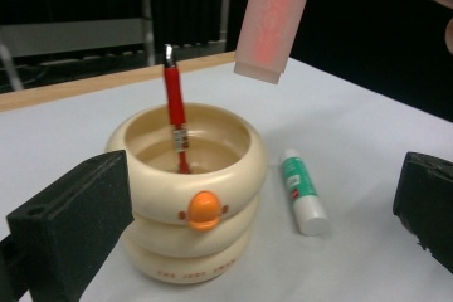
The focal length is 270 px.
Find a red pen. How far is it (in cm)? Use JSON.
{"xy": [174, 106], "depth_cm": 19.0}
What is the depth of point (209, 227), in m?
0.14
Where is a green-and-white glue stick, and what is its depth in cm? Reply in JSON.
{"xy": [303, 191], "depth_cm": 25.1}
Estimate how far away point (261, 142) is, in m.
0.18
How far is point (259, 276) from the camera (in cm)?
20.8
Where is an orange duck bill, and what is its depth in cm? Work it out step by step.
Position in the image: (201, 209)
Edge pixels: (203, 191), (203, 230)
Span in pixels = 230 − 191 = 39 px
Actual span ≈ 2.1 cm
Depth = focal length × actual span ÷ span in pixels = 270 × 2.1 ÷ 39 = 14.5 cm
